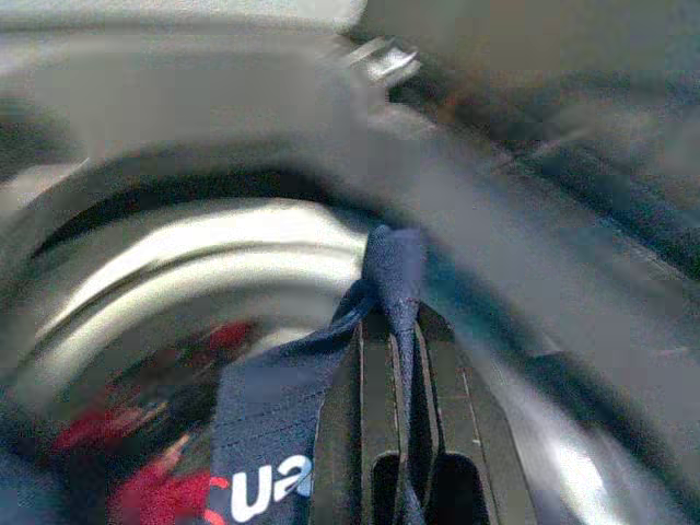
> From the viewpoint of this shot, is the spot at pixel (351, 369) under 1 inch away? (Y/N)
N.
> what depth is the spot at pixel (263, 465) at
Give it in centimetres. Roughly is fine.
~12 centimetres.
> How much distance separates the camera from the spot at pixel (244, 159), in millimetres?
~303 millimetres.
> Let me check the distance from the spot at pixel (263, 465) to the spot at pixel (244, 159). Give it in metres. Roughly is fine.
~0.23 metres.
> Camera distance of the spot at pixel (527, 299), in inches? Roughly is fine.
~11 inches.
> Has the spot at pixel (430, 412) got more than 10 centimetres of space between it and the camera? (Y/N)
N.
